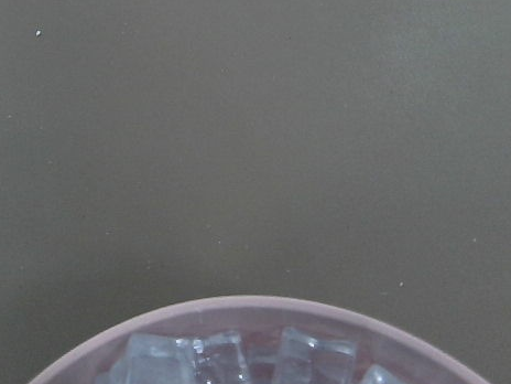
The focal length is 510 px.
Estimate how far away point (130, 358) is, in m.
0.170
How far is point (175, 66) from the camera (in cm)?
30.8
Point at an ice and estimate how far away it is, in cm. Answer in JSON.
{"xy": [313, 372], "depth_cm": 17.4}
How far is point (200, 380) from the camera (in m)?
0.176
